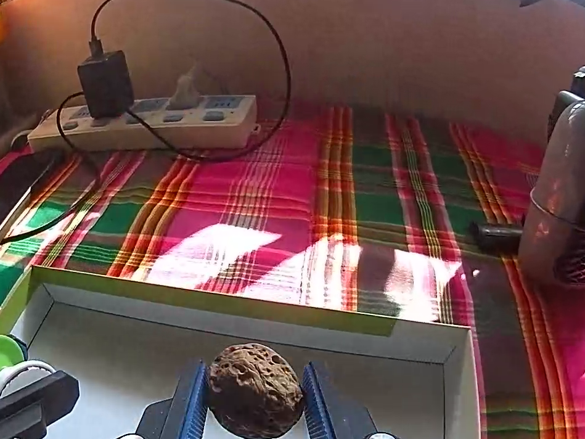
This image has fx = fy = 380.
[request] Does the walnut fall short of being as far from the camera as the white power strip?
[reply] yes
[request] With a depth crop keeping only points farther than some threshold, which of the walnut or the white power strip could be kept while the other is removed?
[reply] the white power strip
